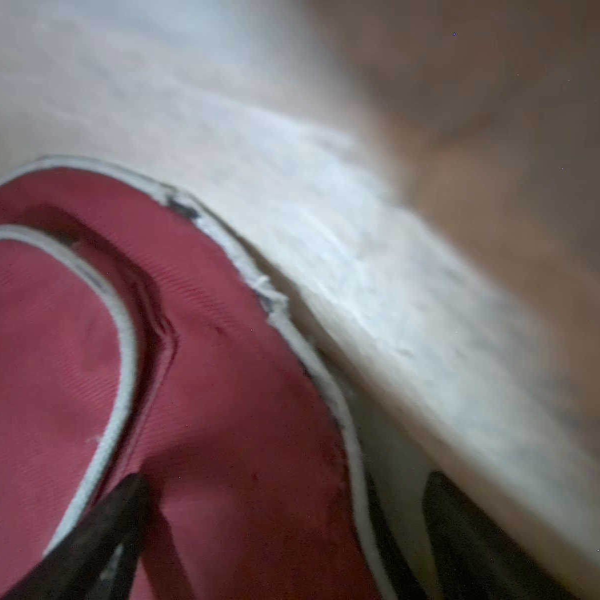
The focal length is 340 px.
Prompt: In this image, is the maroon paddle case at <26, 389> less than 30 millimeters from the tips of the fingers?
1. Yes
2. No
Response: 2. No

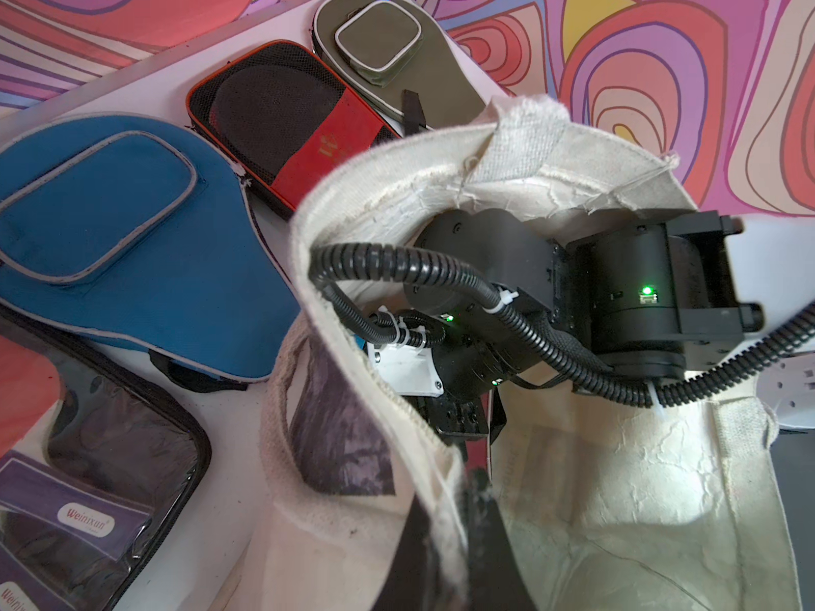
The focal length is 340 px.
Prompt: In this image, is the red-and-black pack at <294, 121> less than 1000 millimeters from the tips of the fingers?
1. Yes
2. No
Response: 1. Yes

